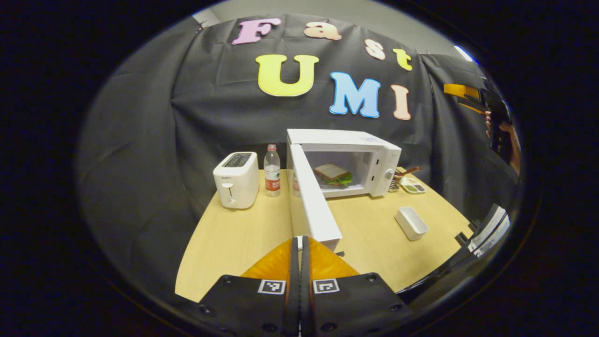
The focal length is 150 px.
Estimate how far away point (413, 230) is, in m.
0.358
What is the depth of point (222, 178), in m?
0.444
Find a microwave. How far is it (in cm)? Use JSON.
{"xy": [377, 158], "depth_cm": 55.8}
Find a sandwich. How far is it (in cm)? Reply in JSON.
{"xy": [331, 173], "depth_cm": 66.1}
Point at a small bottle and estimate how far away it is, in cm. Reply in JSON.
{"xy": [271, 159], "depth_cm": 56.5}
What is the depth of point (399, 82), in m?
0.734
